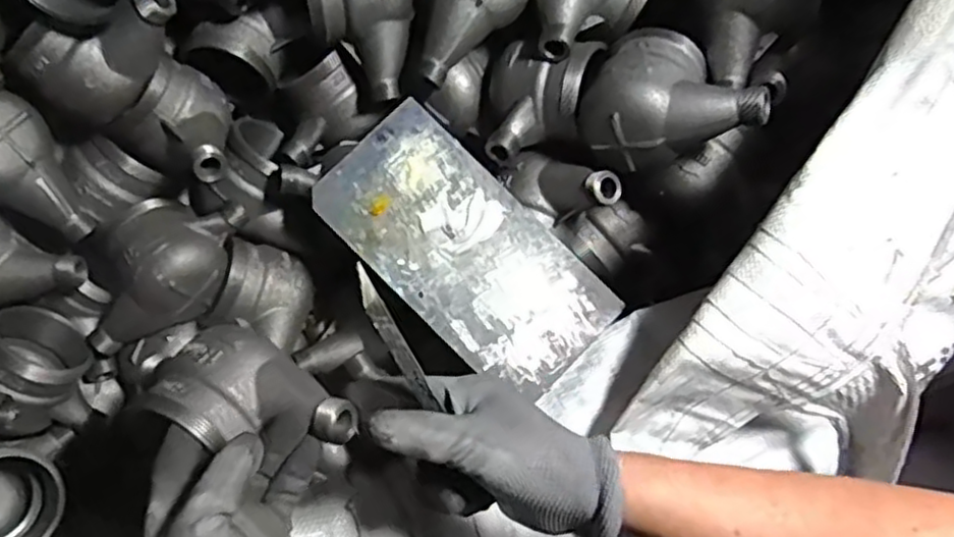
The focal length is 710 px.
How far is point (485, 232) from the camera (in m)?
0.559
